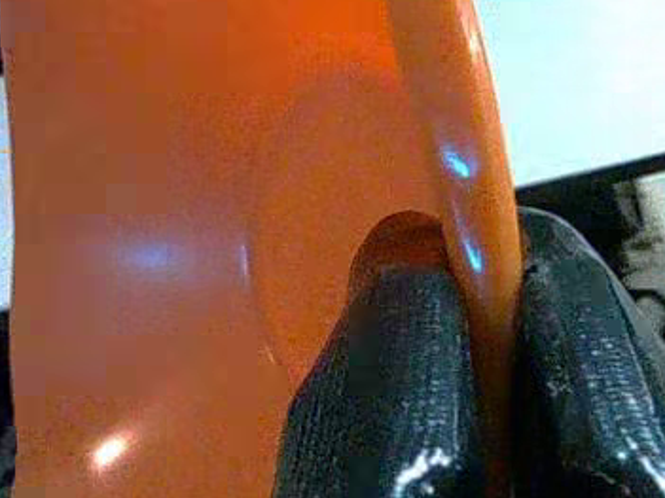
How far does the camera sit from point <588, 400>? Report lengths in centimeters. Maybe 6.0 cm.
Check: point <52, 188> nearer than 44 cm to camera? yes
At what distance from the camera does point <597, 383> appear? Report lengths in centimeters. It's about 6.1 cm away.
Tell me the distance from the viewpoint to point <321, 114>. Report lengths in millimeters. The depth is 158 mm.
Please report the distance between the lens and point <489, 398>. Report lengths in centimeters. About 7.3 cm.
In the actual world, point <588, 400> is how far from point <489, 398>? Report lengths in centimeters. I get 1.4 cm.
